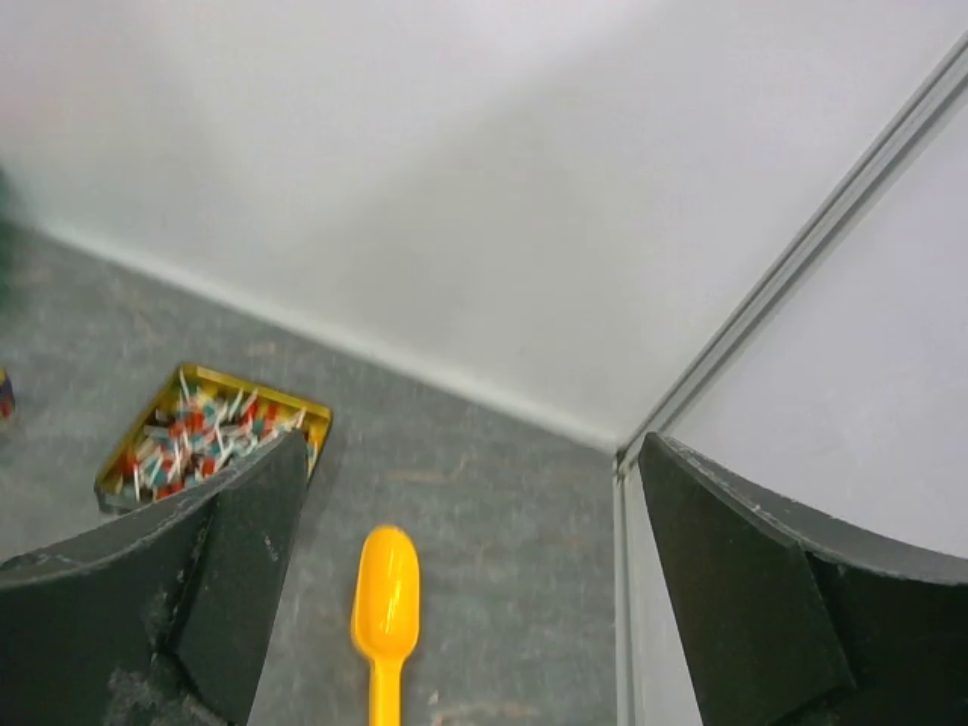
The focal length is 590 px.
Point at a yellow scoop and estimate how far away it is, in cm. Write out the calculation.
Position in the image: (384, 626)
Endpoints: (351, 625), (417, 627)
Span in the image = √((417 - 351)² + (627 - 625)²) = 66 px
Actual span ≈ 5.8 cm
Distance = focal length · actual span / span in the image = 590 · 5.8 / 66 = 51.8 cm
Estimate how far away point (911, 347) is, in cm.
46.2
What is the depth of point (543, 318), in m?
0.756
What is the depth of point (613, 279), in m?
0.708
